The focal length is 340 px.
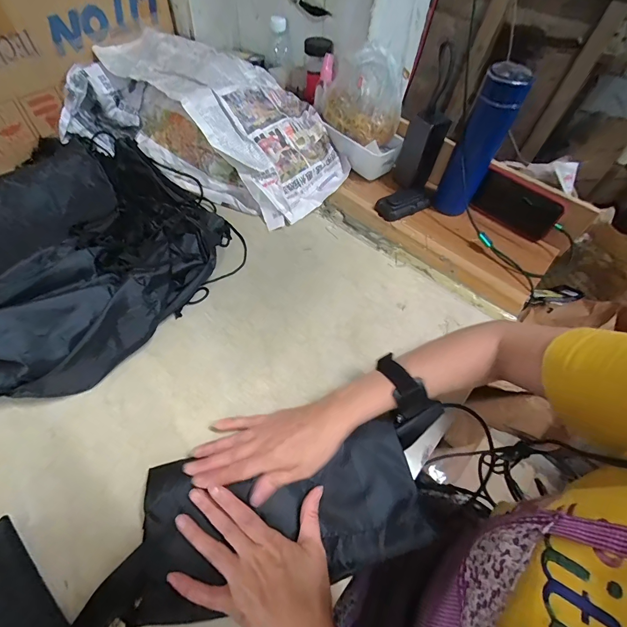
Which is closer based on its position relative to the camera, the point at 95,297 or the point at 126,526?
the point at 126,526

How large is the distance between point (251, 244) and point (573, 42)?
1.314 meters

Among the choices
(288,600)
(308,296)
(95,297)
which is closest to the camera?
(288,600)

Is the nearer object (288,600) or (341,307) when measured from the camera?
(288,600)

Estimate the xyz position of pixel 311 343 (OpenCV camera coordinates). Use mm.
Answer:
(-2, 42, 479)

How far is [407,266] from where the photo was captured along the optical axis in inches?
22.38

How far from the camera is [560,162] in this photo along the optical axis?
85.8 cm

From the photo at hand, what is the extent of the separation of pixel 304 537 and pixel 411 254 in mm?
439

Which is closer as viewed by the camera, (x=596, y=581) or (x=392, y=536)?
(x=596, y=581)

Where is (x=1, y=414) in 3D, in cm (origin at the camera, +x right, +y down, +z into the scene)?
(-36.6, 11.8, 39.9)

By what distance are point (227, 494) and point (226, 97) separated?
1.901 feet

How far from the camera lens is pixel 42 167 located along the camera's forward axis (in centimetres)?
58.6

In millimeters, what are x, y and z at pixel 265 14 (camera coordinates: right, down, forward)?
(-98, -612, 706)

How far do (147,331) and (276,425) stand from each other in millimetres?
203

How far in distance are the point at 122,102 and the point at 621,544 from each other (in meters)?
0.868

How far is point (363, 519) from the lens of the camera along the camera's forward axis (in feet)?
1.134

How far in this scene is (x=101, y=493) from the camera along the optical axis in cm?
36.0

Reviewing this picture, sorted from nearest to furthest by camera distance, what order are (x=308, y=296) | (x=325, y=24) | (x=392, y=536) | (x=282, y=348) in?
(x=392, y=536), (x=282, y=348), (x=308, y=296), (x=325, y=24)

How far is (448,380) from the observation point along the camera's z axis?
36.8cm

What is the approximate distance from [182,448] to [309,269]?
311 millimetres

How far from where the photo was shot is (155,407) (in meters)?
0.414

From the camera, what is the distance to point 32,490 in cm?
35.6

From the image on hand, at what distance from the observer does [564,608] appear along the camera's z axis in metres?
0.199
